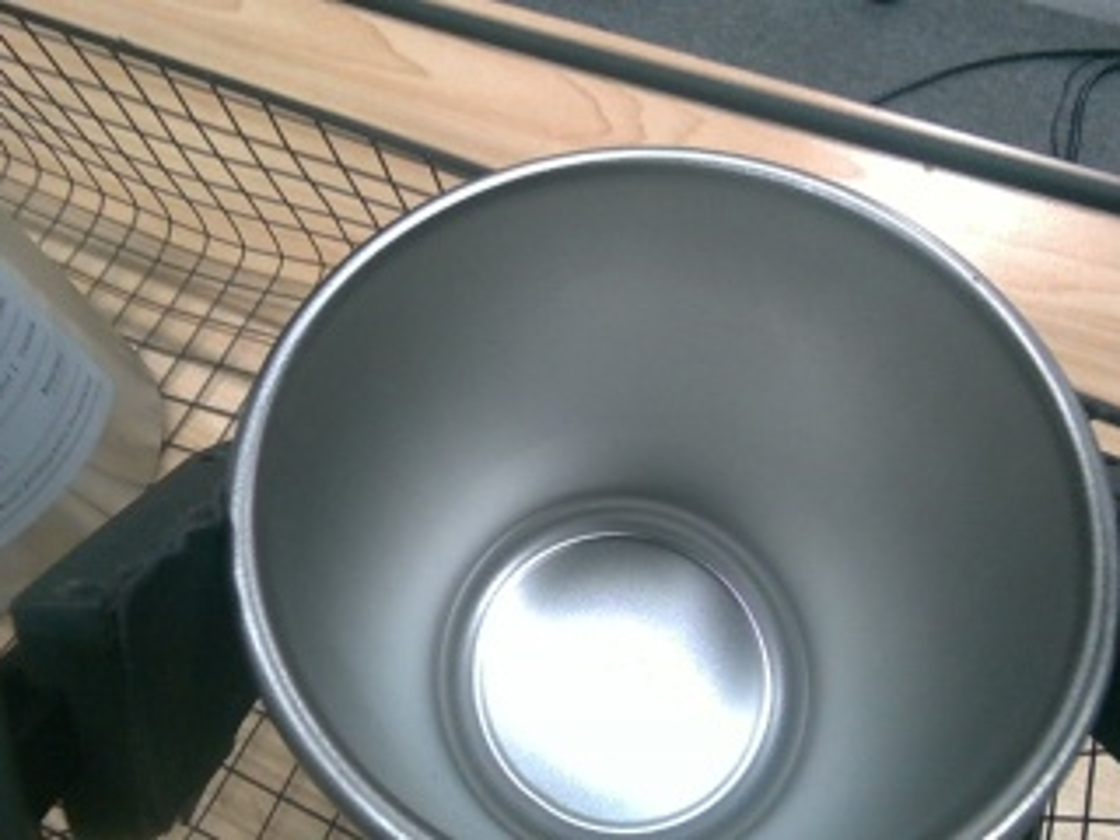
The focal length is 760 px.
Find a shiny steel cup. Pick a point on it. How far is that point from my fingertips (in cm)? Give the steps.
Where the fingertips would meet: at (636, 463), depth ≈ 11.2 cm
Shiny steel cup: at (673, 519), depth ≈ 11.8 cm
Ahead = object depth − fingertip depth = 11.8 − 11.2 = 0.6 cm
Right of the fingertips ≈ 0.6 cm
Down from the fingertips ≈ 0.9 cm
Total distance = √(ahead² + right² + down²) = √(0.6² + 0.6² + 0.9²) = 1.2 cm
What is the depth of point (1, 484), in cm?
15.3
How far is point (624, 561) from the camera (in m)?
0.121
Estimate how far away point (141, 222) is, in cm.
24.1
